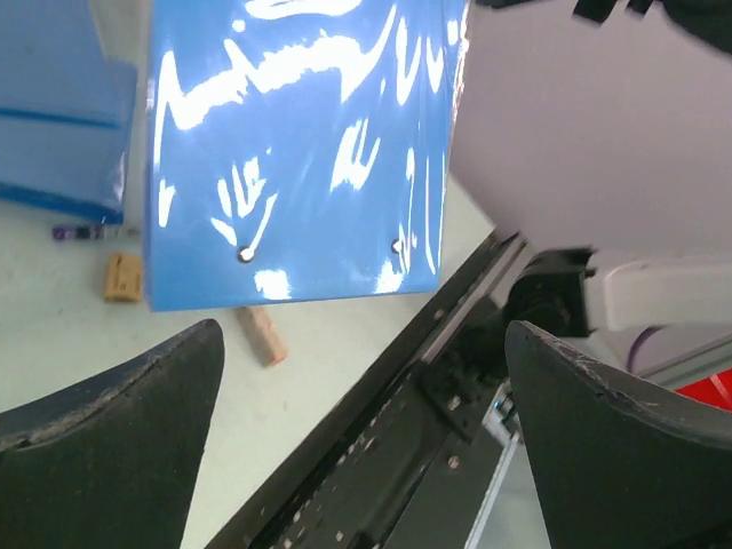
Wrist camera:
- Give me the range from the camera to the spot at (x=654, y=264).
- 38.9 cm.
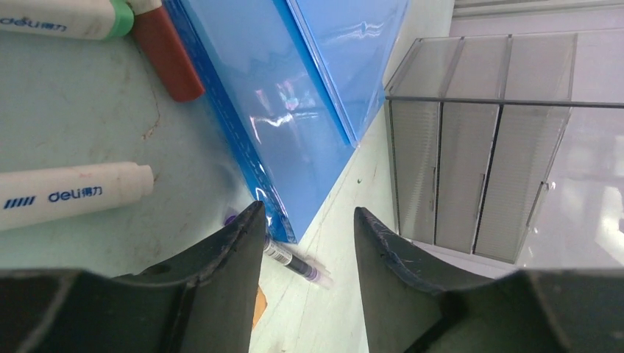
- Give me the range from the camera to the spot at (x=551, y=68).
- 29.8 cm.
